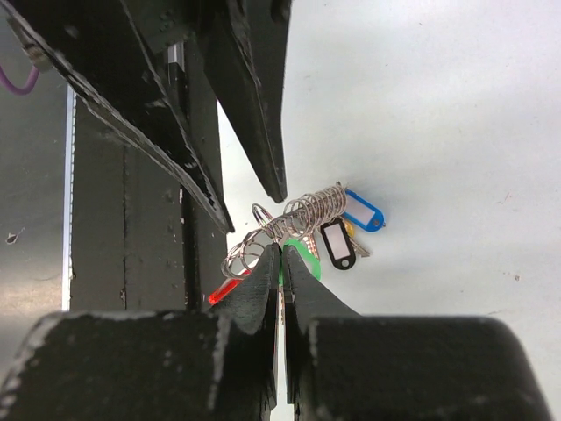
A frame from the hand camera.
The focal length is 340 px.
<question>Which is at a greater distance from the camera, the surface at column 117, row 22 or the surface at column 157, row 220?</question>
<answer>The farther one is the surface at column 157, row 220.</answer>
<question>the depth at the surface at column 217, row 202, in inches?</question>
<answer>5.2 inches or so.</answer>
<question>Need the farther of the surface at column 285, row 298 and the surface at column 69, row 182 from the camera.</question>
<answer>I'd go with the surface at column 69, row 182.</answer>
<question>What's the distance to the surface at column 348, row 124 from the camera position, in inches?</question>
<answer>I'd estimate 13.1 inches.</answer>
<question>Estimate how far the surface at column 69, row 182 lies from the surface at column 217, row 202 in the physical scene. Answer in inches.</question>
<answer>Estimated: 11.9 inches.</answer>
<question>What is the distance between the camera and the surface at column 517, row 113, in inches?</question>
<answer>Estimated at 12.3 inches.</answer>
